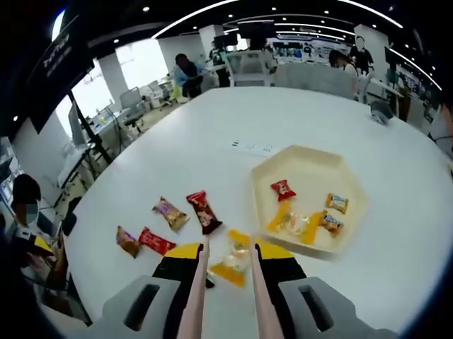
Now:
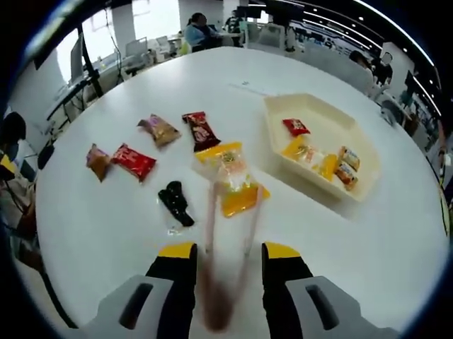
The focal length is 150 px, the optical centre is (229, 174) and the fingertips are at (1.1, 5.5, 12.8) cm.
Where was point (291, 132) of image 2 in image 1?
[279, 196]
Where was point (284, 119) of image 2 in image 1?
[272, 184]
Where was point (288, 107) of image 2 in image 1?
[275, 165]
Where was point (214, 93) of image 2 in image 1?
[209, 164]
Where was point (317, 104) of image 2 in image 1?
[302, 152]
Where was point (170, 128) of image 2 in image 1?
[180, 214]
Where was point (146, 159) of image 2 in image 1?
[167, 244]
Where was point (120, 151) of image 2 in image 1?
[144, 235]
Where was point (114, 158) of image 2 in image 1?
[141, 241]
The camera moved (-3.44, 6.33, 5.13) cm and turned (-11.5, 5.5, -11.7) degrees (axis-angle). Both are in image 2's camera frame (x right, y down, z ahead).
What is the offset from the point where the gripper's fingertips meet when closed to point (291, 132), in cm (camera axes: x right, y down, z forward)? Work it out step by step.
Match in image 1: (279, 196)
Lens distortion: too large to triangulate
Depth ≈ 19.3 cm
Right of the camera ≈ 8.8 cm
Down from the camera ≈ -6.0 cm
From the fingertips = (right, down, depth) - fingertips = (8.8, -6.0, 19.3) - (1.1, 5.5, 12.8) = (7.7, -11.5, 6.5) cm
Between the fingers? no
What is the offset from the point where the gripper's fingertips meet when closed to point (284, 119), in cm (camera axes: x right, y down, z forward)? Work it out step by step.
Match in image 1: (272, 184)
Lens distortion: too large to triangulate
Depth ≈ 20.9 cm
Right of the camera ≈ 8.6 cm
Down from the camera ≈ -8.5 cm
From the fingertips = (right, down, depth) - fingertips = (8.6, -8.5, 20.9) - (1.1, 5.5, 12.8) = (7.5, -14.0, 8.1) cm
Between the fingers? no
